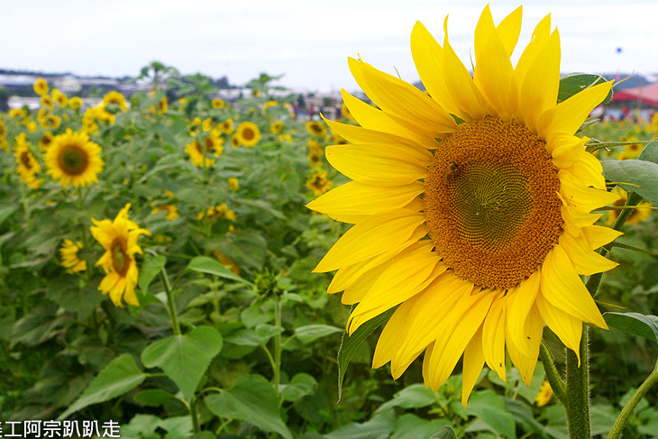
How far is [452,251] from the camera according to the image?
2.36ft

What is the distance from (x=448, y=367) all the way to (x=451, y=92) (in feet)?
0.95

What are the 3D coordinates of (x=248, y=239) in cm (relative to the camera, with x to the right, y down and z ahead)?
(-29, 7, 221)

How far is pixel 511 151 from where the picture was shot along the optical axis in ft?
2.17

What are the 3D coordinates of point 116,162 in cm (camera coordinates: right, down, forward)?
(-94, -25, 270)

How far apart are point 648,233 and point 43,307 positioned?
251 centimetres

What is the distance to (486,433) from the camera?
57.4 inches

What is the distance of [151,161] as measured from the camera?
138 inches

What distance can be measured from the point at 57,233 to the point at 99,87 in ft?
15.2

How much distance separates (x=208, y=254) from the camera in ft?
7.76

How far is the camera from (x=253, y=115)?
5562mm

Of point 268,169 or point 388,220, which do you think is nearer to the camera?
point 388,220

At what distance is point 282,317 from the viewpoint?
6.31 ft

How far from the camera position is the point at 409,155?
2.39 feet

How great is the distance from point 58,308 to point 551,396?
1.70 m

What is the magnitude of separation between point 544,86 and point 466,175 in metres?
0.16

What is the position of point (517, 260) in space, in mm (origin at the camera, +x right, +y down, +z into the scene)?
(203, 45, 657)

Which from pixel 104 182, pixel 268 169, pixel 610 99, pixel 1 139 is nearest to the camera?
pixel 610 99

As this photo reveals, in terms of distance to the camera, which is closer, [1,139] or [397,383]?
[397,383]

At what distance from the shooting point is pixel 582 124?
592 millimetres

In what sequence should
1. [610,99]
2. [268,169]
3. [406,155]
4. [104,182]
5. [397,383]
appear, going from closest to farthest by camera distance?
1. [610,99]
2. [406,155]
3. [397,383]
4. [104,182]
5. [268,169]

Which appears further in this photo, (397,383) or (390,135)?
(397,383)

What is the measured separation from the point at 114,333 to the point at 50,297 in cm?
24
